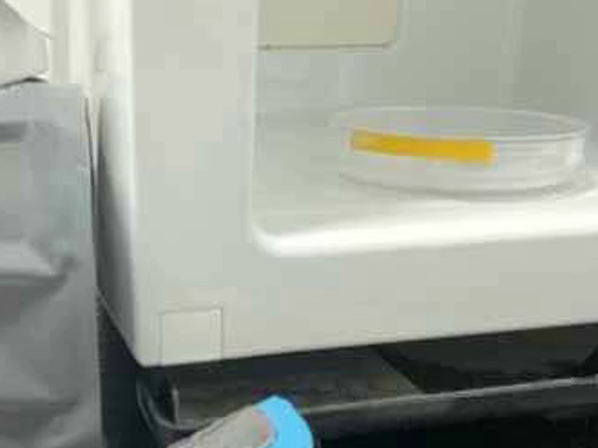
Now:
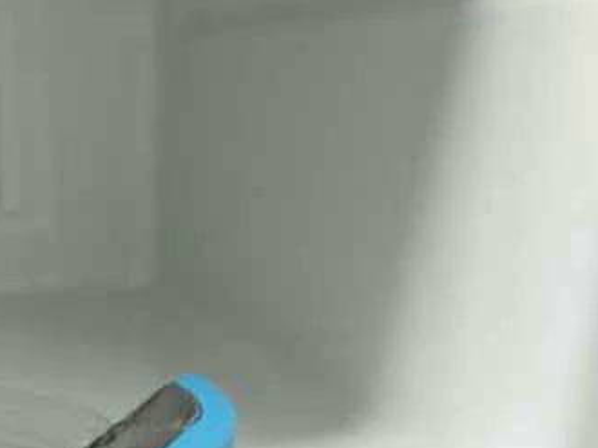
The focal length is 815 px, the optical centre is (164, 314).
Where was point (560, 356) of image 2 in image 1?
out of view
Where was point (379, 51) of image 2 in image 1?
out of view
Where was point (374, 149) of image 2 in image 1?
out of view
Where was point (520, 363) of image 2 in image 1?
out of view
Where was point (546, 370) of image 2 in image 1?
out of view
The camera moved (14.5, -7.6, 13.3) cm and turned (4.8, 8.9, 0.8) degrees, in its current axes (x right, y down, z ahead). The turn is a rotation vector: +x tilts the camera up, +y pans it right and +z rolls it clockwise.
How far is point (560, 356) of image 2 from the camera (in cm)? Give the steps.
Same point in image 1: out of view, so can't triangulate
Depth by eye: about 18.0 cm
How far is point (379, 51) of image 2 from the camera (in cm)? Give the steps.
Same point in image 1: out of view, so can't triangulate
Depth by eye: about 23.4 cm
